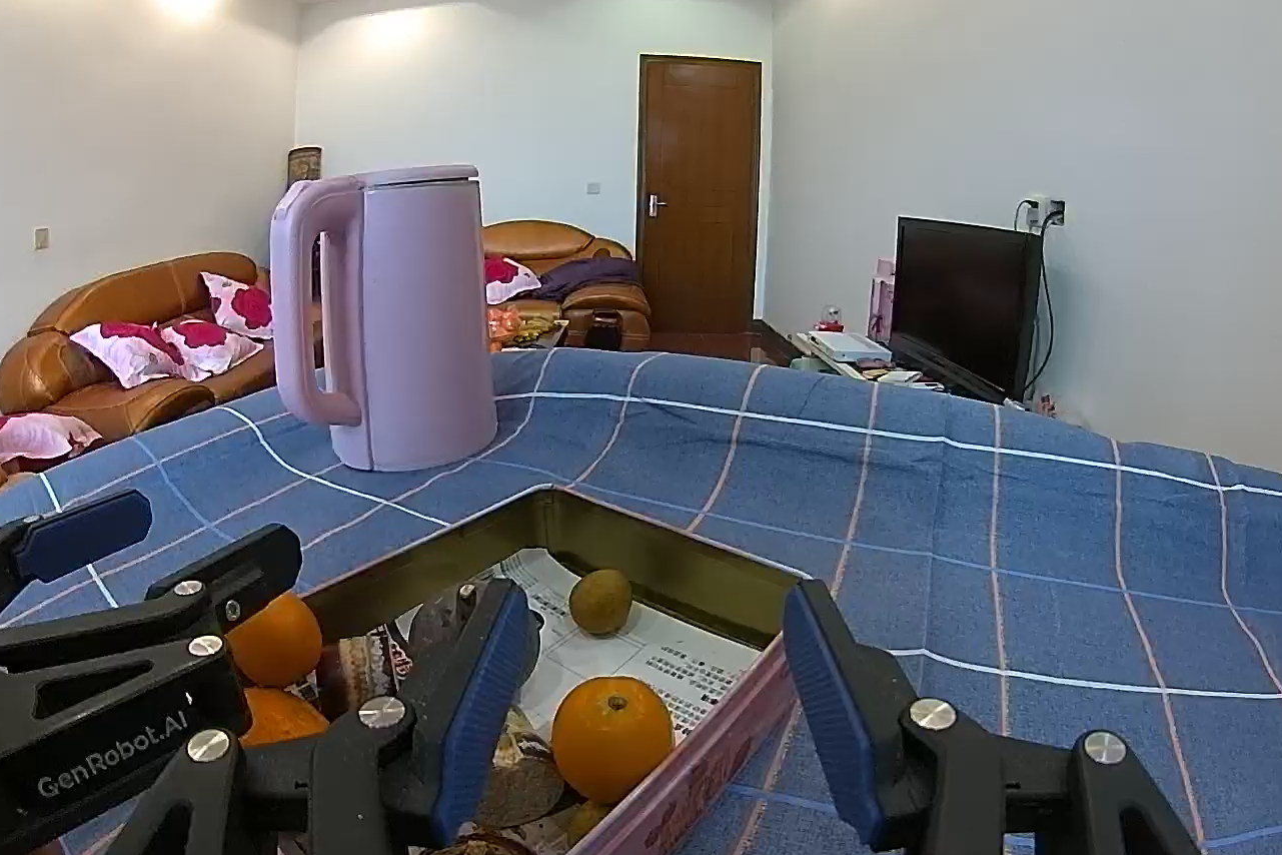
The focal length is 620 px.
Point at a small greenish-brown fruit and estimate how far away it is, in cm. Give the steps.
Position in the image: (600, 601)
Opposite edges: (600, 570), (600, 637)
Apparent size = 637 − 570 = 67 px
Physical size ≈ 3.0 cm
Depth = focal length × physical size / apparent size = 620 × 3.0 / 67 = 27.8 cm
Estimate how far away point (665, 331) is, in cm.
446.2
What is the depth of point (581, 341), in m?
3.20
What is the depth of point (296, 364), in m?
0.34
